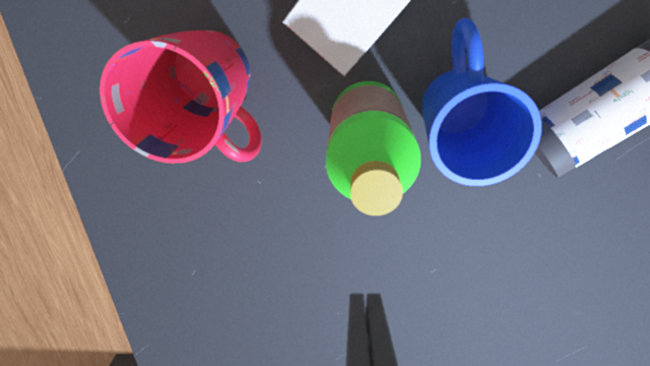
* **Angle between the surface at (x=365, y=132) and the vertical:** 34 degrees
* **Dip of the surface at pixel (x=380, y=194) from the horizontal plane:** 0 degrees
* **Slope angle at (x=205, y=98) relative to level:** 0 degrees
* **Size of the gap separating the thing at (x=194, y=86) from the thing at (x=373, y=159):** 5 cm
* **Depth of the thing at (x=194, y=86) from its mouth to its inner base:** 10 cm
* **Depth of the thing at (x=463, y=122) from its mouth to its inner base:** 8 cm
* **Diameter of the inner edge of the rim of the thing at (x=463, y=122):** 6 cm
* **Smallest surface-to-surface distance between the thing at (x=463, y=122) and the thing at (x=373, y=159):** 1 cm
